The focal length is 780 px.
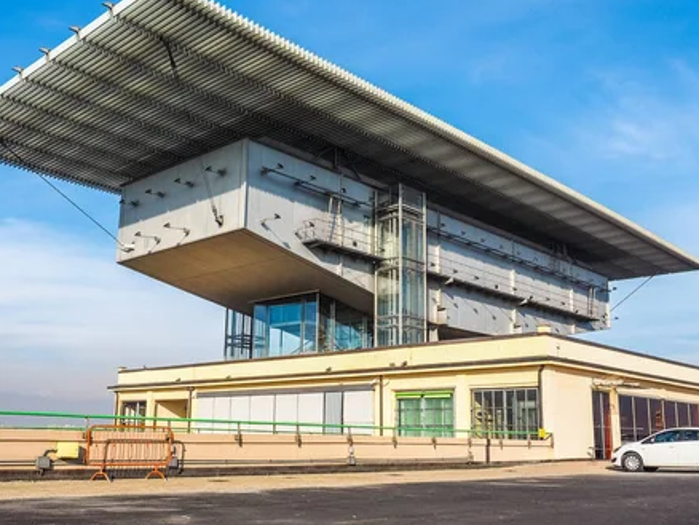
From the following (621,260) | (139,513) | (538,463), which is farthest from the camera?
(621,260)

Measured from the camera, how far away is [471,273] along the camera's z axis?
175 ft

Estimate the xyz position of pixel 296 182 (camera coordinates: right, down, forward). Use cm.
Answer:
(-287, -427, 4206)

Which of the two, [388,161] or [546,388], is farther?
[388,161]

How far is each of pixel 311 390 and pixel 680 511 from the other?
103ft

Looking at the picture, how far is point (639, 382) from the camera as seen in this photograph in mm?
41048

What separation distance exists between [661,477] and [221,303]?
1323 inches

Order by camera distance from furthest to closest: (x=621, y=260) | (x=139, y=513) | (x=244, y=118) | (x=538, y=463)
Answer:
(x=621, y=260) → (x=244, y=118) → (x=538, y=463) → (x=139, y=513)

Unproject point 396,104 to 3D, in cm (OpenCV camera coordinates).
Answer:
(227, -765, 3827)

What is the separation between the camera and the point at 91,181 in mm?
46526

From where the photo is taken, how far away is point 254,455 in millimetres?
23096

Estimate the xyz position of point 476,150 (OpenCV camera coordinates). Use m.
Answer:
(6.97, -6.14, 43.51)

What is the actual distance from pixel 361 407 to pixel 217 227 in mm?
11984

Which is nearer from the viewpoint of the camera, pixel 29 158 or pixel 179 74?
pixel 179 74

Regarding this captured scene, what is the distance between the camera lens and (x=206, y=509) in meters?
12.0

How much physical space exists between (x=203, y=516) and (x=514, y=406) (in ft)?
86.4

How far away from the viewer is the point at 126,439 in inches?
774

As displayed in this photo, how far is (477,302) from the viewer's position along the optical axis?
177ft

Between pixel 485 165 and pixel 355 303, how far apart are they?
11.3m

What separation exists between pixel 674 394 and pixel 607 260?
80.0 feet

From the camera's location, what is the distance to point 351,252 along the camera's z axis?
45202mm

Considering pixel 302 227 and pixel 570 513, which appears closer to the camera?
pixel 570 513

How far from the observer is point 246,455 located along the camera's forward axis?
22.9m
